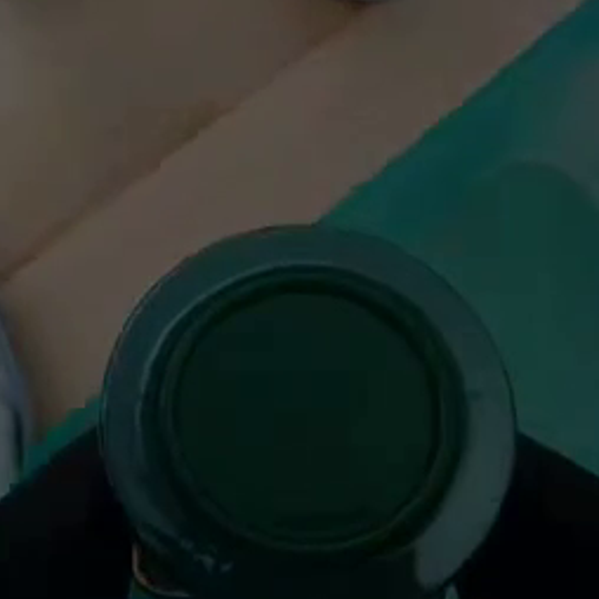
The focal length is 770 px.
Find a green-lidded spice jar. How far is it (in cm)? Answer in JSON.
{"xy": [305, 428], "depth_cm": 7.5}
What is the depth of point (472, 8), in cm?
24.4
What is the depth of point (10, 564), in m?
0.062
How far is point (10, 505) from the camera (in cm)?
7.4
